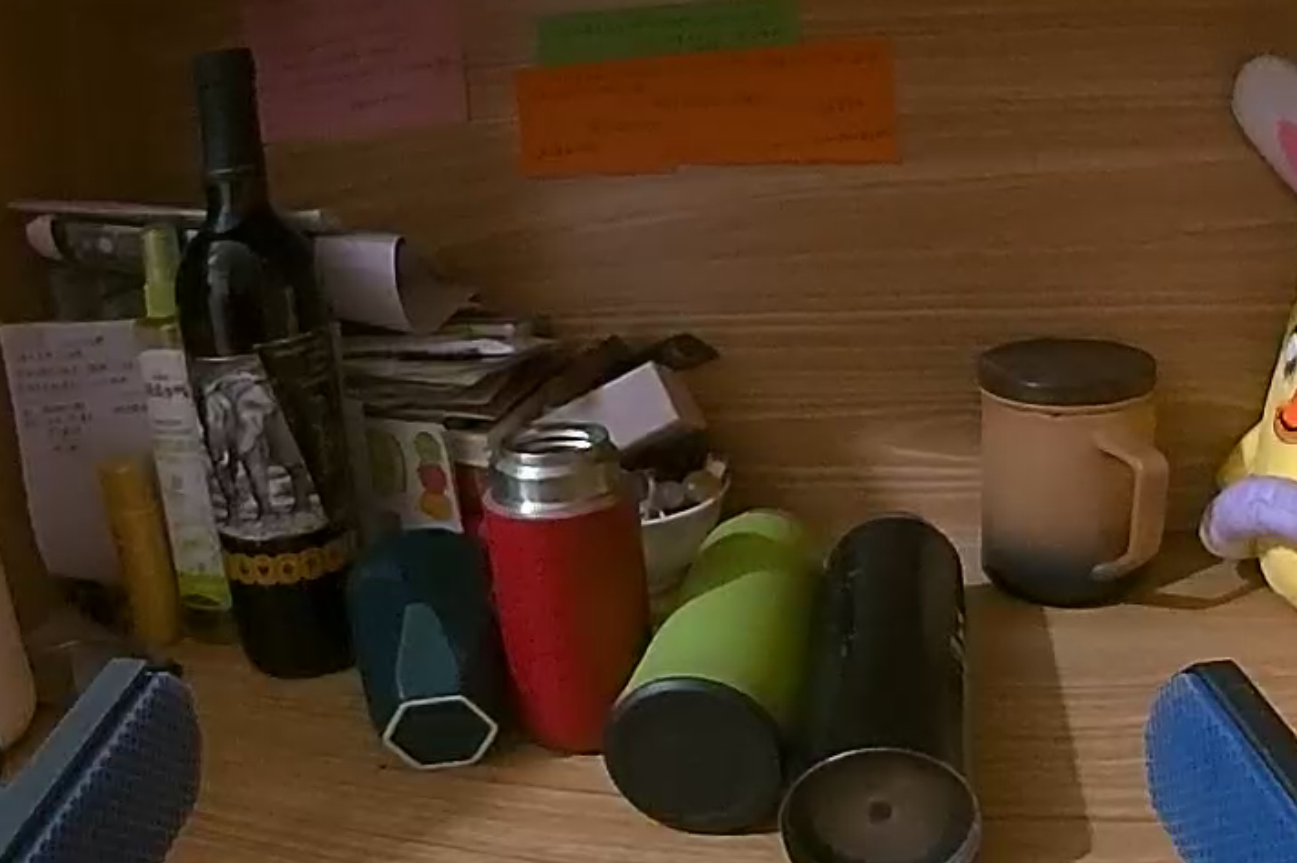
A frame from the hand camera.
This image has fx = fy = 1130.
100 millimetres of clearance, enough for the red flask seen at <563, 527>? yes
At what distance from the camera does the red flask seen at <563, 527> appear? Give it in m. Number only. 0.415
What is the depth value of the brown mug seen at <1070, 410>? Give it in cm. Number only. 49.1
